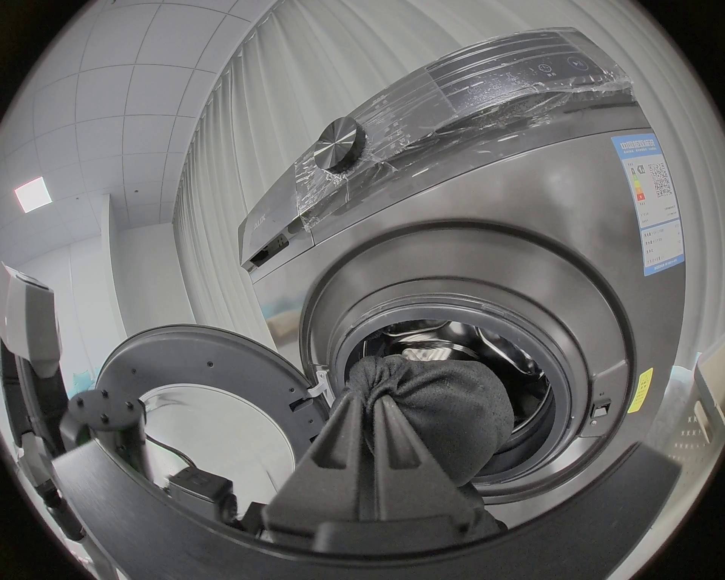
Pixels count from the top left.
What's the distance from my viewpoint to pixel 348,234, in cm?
20.4 centimetres
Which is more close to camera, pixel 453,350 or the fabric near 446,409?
the fabric near 446,409
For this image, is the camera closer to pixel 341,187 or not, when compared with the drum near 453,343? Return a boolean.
true
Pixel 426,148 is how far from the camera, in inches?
5.3 inches
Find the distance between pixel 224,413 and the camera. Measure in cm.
21.1 centimetres
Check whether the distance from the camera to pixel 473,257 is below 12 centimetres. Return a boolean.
false
